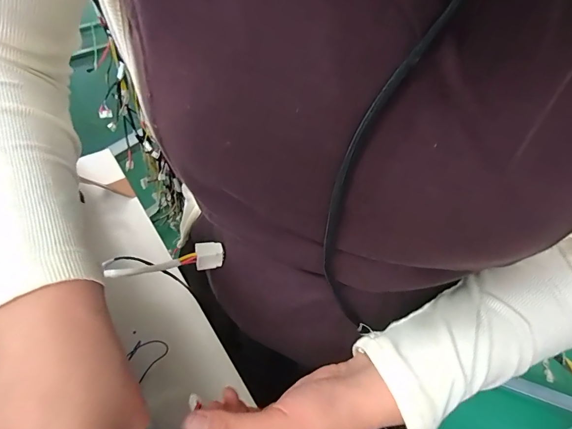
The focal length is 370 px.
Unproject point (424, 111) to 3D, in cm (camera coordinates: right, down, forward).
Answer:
(5.8, -4.3, 15.9)

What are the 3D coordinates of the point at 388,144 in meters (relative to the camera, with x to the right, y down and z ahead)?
(0.047, -0.032, 0.174)

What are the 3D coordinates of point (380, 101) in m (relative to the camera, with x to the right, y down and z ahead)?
(0.041, -0.048, 0.163)

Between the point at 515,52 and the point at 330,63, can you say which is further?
the point at 330,63

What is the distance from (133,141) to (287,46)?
952mm

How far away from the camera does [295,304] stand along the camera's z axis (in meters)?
0.313

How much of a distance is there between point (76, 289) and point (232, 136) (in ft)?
0.363

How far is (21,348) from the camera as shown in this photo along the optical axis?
0.162 metres

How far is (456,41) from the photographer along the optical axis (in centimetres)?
14.3

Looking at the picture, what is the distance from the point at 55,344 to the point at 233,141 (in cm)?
13.0

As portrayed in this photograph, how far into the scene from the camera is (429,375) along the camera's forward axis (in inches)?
9.27

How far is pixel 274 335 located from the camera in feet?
1.063

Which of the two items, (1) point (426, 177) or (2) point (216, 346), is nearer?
(1) point (426, 177)

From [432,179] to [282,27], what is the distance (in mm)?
93

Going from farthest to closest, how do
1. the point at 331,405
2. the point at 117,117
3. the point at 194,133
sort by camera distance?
1. the point at 117,117
2. the point at 331,405
3. the point at 194,133

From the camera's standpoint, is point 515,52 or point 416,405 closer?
point 515,52

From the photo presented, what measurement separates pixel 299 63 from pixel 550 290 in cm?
23.3

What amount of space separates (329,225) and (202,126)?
0.090 metres

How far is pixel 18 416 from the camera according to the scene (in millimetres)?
153

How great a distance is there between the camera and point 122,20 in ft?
0.683

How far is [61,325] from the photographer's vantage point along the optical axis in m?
0.170

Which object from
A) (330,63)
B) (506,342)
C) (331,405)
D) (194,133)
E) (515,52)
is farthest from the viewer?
(506,342)

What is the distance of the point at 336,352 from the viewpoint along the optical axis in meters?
0.313
